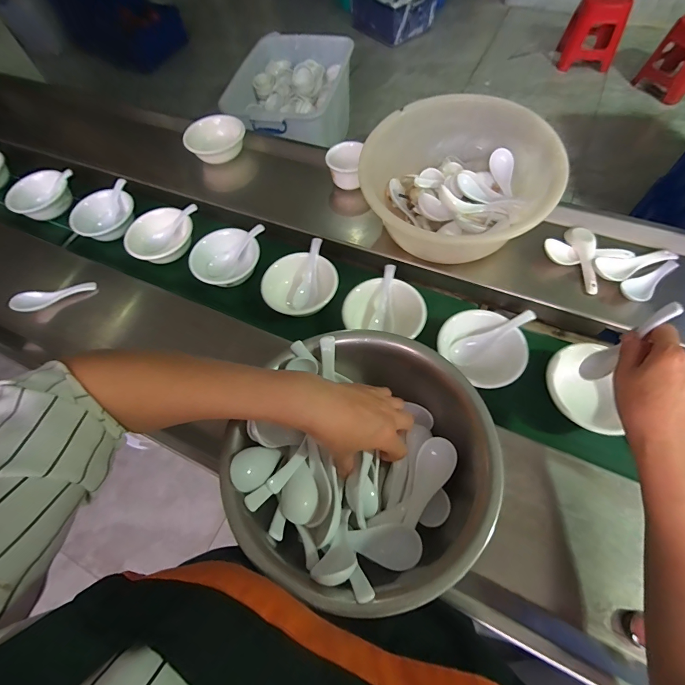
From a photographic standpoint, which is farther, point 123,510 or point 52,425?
point 123,510

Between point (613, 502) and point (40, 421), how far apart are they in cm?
52.3

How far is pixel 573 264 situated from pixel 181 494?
1435 mm

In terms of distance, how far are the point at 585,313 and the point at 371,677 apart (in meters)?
0.502

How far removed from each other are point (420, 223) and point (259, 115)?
5.107 ft

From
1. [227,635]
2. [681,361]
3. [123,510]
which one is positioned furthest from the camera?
[123,510]

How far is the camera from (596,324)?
494mm

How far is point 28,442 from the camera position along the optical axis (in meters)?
0.221

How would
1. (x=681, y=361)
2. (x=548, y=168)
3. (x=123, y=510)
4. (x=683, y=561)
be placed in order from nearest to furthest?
(x=683, y=561)
(x=681, y=361)
(x=548, y=168)
(x=123, y=510)

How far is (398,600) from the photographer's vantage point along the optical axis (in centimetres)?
26.4

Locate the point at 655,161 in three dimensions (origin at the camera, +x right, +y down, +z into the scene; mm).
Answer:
(1762, -1018, 1985)

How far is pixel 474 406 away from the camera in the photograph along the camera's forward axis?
0.350 m

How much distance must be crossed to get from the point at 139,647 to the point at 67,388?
7.06 inches

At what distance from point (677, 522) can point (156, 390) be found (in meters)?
0.413

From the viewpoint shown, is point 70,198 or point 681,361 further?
point 70,198

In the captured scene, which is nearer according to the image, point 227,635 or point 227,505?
point 227,635

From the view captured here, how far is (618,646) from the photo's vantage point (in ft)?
1.073

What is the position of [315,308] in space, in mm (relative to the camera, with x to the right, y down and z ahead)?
(-41, -52, 533)

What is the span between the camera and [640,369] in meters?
0.329

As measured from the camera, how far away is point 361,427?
0.295 meters

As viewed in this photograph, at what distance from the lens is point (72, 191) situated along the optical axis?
0.713 metres

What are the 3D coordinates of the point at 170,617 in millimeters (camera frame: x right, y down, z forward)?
(-94, 150, 192)

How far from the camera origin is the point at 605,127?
2040mm
